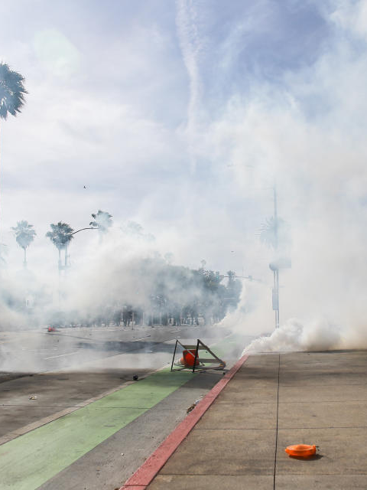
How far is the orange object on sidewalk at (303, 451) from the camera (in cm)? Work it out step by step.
Opposite edges: (285, 451), (317, 451)
True span ≈ 30.1 cm
Span in the image = 317 − 285 = 32 px
Focal length ≈ 470 px
Depth = focal length × true span ÷ span in the image = 470 × 30.1 ÷ 32 = 442.1 cm
